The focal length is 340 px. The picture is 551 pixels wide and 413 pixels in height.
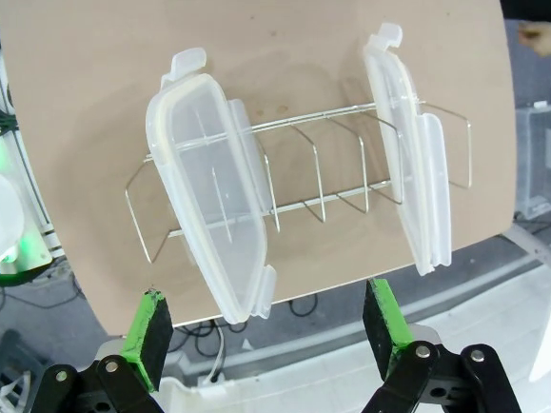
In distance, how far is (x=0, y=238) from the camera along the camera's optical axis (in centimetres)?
40.7

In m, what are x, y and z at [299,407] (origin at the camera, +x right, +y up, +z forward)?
(0.099, -0.834, 1.273)

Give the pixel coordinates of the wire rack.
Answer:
[318, 205]

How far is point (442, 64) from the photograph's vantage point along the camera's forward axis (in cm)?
34.5

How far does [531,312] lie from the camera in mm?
1341

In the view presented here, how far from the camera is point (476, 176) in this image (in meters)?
0.398

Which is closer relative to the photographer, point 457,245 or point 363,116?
point 363,116

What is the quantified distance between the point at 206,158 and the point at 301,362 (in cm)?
148.8

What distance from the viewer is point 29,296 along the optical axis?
1.286 meters

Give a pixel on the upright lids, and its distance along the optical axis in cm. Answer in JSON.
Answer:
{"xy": [209, 186], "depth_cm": 24.7}

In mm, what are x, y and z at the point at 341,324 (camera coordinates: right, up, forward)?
(316, -567, 1582)

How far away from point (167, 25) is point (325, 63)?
164mm

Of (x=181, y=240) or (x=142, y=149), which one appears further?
(x=181, y=240)

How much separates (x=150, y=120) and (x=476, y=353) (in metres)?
0.192

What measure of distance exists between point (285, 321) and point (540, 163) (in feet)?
5.005

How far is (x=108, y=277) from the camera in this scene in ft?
1.227

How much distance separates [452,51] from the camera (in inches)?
13.44

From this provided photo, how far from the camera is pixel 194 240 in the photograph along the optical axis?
0.202m

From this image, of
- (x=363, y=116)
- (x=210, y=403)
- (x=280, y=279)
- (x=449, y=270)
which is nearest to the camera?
(x=363, y=116)
